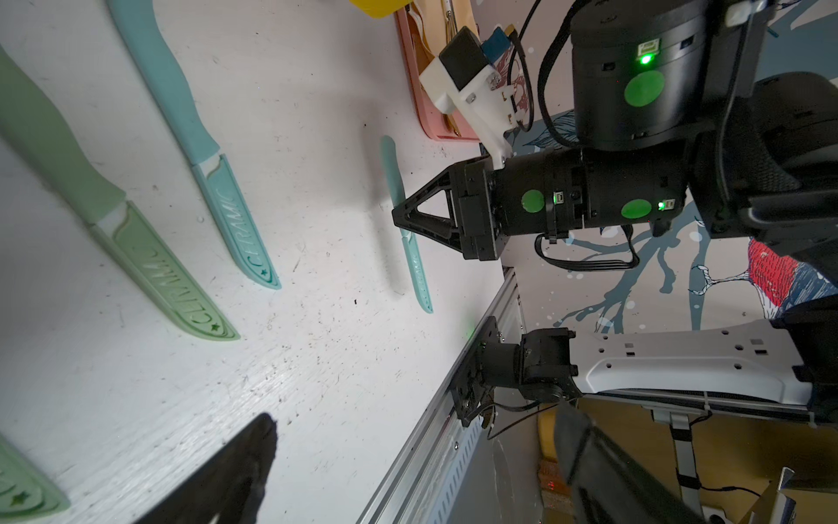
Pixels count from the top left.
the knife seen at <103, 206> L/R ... left
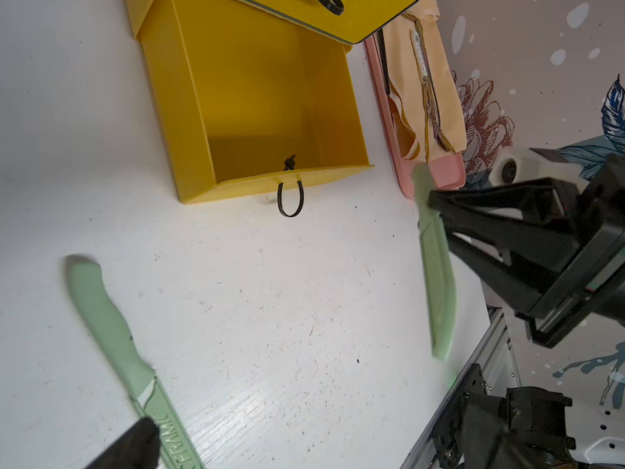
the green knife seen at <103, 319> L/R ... left
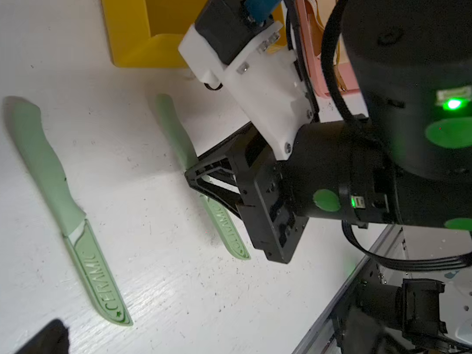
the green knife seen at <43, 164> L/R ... left
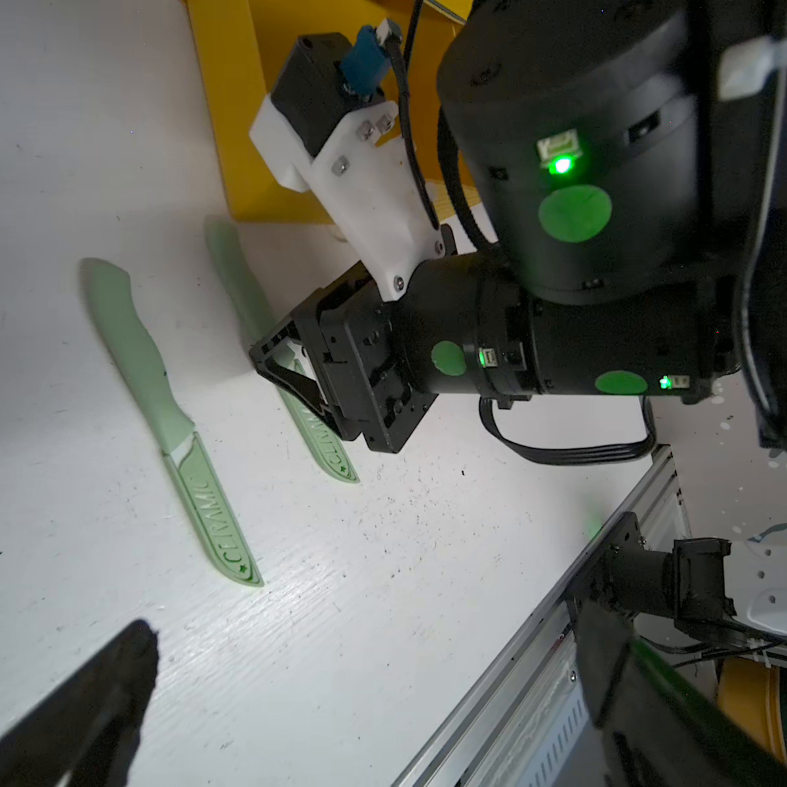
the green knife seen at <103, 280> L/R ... left
